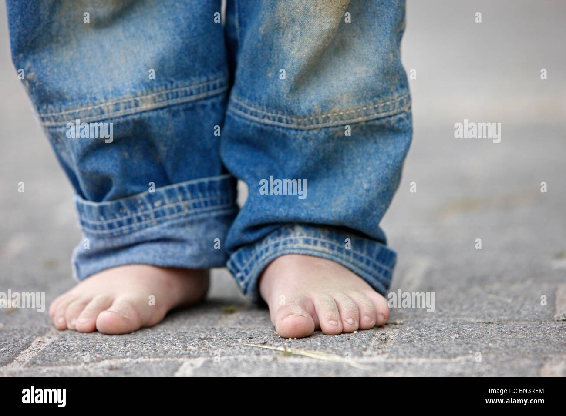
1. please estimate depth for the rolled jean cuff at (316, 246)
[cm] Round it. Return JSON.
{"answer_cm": 50}
